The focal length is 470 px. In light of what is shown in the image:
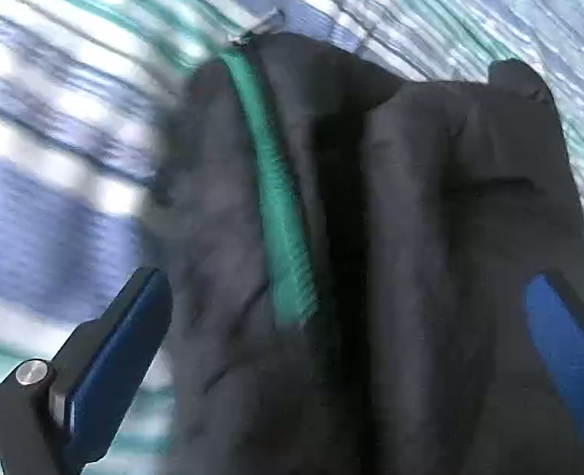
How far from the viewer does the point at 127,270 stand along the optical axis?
206 millimetres

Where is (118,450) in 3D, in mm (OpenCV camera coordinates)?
(-75, 93, 179)

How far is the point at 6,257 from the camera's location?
174 mm

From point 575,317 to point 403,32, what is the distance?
393mm

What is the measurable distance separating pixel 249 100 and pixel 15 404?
0.548ft

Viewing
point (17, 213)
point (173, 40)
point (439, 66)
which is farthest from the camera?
point (439, 66)

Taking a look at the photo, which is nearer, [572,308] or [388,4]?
[572,308]

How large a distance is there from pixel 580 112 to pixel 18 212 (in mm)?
796

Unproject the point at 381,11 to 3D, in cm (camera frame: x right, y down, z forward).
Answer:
(8.1, -20.6, 39.2)

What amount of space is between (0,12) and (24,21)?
0.014m

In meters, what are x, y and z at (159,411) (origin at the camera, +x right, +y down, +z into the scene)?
(-0.059, 0.078, 0.194)

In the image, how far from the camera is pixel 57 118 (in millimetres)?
199

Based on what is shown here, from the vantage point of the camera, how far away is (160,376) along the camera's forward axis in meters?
0.199

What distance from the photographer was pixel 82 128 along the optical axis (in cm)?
20.6

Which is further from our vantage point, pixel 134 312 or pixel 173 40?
pixel 173 40

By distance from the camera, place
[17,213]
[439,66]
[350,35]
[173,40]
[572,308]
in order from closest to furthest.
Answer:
[572,308]
[17,213]
[173,40]
[350,35]
[439,66]

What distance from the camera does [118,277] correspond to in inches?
7.96

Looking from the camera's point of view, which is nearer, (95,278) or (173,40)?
(95,278)

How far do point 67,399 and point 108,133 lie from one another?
6.73 inches

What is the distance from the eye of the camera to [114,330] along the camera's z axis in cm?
8.7

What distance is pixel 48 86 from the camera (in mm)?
198

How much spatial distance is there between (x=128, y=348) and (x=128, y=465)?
0.124 meters

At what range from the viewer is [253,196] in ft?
0.632
